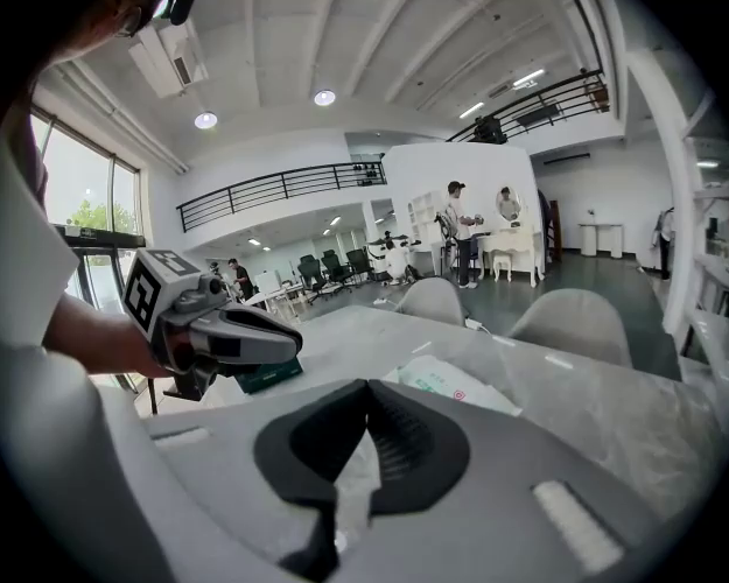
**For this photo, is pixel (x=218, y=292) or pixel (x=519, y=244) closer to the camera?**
Pixel (x=218, y=292), it seems.

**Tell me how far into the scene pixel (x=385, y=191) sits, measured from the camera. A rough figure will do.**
Pixel (x=385, y=191) sits about 5.1 m away.

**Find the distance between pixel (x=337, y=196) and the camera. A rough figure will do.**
4.6 m from the camera.

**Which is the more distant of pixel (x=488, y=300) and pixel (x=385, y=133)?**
That's pixel (x=385, y=133).

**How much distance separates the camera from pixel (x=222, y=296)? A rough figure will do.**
0.2 m, roughly.

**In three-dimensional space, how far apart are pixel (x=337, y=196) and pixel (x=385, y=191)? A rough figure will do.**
About 1.6 m.

